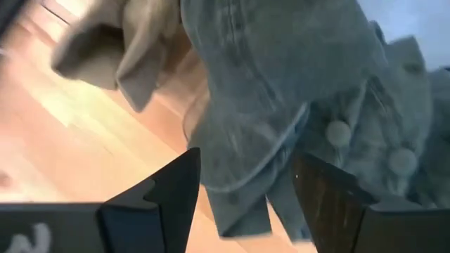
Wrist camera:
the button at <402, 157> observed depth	15.2 cm
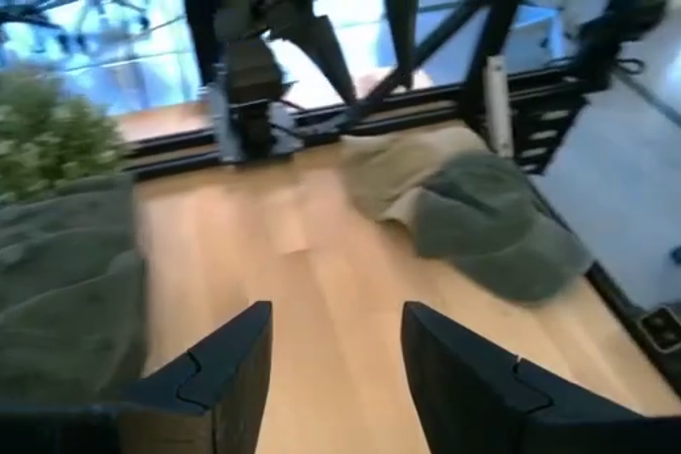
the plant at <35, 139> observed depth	43.9 cm
